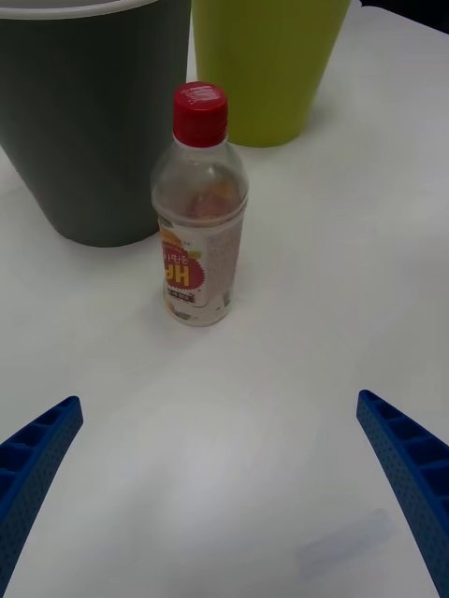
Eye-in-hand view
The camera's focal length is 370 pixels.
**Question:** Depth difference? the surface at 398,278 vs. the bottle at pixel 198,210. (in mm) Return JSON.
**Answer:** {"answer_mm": 167}

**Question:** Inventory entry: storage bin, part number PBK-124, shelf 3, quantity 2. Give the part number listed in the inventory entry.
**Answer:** PBK-124

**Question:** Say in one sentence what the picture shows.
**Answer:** The picture shows a red-capped plastic bottle standing on a white surface in front of two containers, seen from between a gripper's blue fingers.

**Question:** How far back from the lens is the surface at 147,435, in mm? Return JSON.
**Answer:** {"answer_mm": 308}

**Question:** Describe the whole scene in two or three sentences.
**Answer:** A clear plastic bottle with a red cap and a printed label stands on a white surface. Behind it are a dark gray container and a yellow-green one, both only partly in view. Two blue gripper fingers reach in from the left and right edges near the bottom.

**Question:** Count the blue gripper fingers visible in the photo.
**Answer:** There are two blue gripper fingers.

